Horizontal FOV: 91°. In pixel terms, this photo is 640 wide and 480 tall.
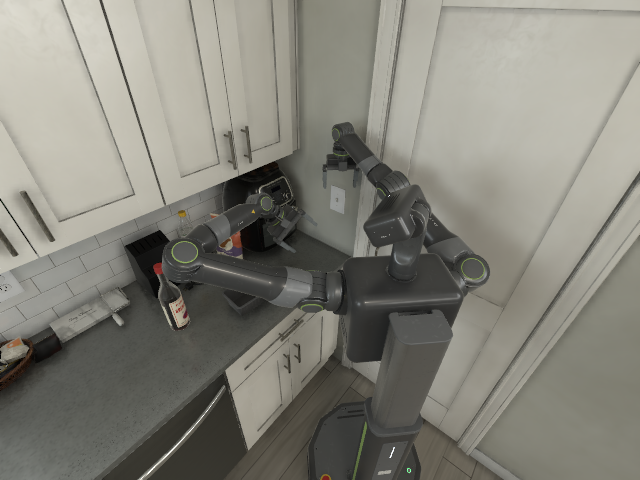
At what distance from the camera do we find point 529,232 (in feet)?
3.296

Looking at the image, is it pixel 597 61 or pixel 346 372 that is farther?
pixel 346 372

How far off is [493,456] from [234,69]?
2.091 metres

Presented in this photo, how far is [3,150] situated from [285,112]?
2.872 feet

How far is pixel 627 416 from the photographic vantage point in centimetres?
106.6

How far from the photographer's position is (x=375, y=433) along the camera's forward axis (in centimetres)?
92.1

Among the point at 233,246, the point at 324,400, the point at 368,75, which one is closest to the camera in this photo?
the point at 368,75

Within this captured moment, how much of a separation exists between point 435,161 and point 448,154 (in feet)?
0.166

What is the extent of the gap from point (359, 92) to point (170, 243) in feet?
2.743

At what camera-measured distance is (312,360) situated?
5.912 feet

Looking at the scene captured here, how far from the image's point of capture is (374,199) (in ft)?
4.323

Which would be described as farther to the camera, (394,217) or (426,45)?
(426,45)

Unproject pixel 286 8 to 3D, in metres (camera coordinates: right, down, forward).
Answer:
(-0.117, -0.807, 1.097)

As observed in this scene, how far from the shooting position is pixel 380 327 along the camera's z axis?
2.653 feet

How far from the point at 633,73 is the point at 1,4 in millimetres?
1325

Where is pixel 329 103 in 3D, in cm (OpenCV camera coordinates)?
(3.8, -54.0, 124.5)

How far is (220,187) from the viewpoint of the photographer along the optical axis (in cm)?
157.0

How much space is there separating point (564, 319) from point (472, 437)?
93.7 cm

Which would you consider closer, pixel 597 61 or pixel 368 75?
pixel 597 61

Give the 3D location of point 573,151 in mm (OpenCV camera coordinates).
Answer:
(678, -237, 842)

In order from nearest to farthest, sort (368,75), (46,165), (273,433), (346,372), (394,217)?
(394,217) → (46,165) → (368,75) → (273,433) → (346,372)

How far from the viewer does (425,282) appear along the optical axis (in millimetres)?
807

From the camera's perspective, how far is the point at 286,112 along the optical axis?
128.9 cm
